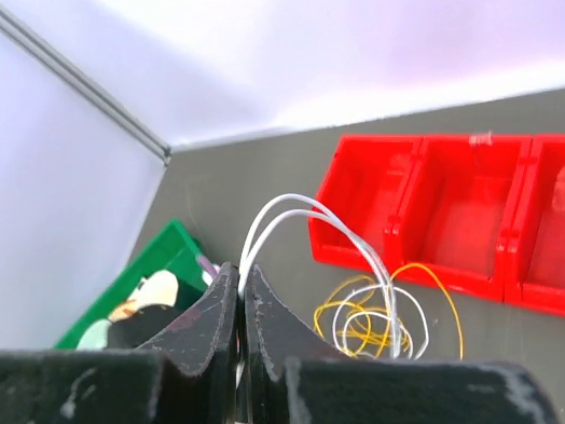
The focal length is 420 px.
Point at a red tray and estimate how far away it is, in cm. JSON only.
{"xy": [453, 187], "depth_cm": 55.7}
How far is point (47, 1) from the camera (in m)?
0.728
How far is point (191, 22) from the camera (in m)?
0.682
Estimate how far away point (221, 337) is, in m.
0.083
